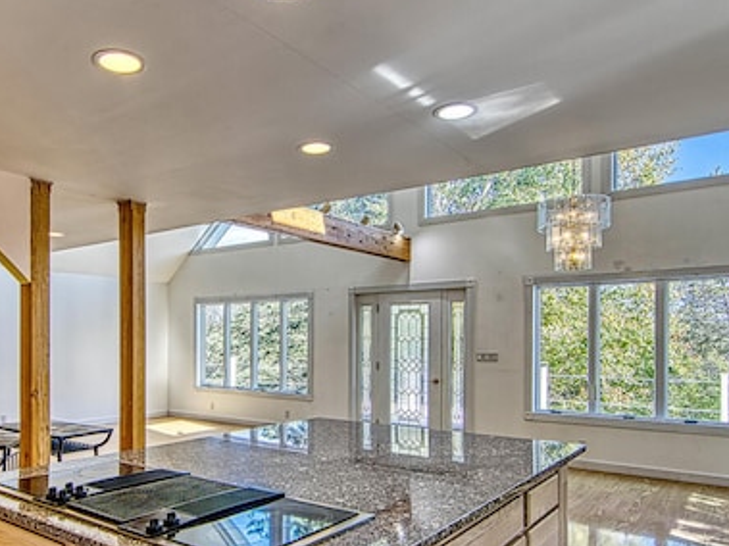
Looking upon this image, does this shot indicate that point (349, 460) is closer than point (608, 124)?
Yes

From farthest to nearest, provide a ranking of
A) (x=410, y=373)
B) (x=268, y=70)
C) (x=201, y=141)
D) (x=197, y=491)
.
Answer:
(x=410, y=373)
(x=201, y=141)
(x=268, y=70)
(x=197, y=491)

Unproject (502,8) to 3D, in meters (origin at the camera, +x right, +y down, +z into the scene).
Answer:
(0.37, -0.74, 1.86)

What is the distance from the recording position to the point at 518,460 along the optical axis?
7.70ft

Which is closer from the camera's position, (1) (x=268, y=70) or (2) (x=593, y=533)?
(1) (x=268, y=70)

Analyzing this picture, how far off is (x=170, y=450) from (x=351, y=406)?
565 centimetres

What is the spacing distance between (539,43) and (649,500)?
4464 mm

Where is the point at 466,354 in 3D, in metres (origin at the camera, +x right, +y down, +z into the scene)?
(1.14, 0.96, 7.20)

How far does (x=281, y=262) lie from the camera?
28.5ft

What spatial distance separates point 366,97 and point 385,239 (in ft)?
15.9

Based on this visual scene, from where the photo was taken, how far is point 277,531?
1358 millimetres

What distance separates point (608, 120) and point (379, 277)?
5.14 meters

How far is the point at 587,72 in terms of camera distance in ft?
7.68

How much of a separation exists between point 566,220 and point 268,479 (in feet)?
13.8

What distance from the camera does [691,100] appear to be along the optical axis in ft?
8.75

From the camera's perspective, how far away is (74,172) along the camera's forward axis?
3.26m

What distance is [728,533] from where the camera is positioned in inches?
174

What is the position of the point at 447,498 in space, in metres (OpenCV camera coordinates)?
(0.23, 0.65, 1.75)

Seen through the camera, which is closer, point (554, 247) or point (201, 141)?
point (201, 141)

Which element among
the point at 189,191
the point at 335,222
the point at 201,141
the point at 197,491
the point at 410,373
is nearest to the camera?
the point at 197,491

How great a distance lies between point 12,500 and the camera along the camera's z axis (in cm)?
154

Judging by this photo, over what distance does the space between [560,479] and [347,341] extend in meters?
5.60

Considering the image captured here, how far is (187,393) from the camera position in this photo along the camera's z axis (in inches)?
369
